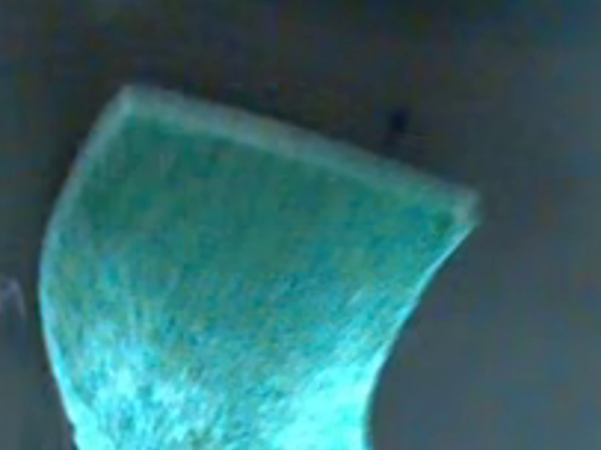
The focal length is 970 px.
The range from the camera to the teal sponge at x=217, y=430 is 164 millimetres.
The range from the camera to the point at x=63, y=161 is 185 millimetres.
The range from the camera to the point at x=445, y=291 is 193 millimetres.
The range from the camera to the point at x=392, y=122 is 193 millimetres.
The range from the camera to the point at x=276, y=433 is 165 millimetres.
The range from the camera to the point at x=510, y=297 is 195 millimetres.
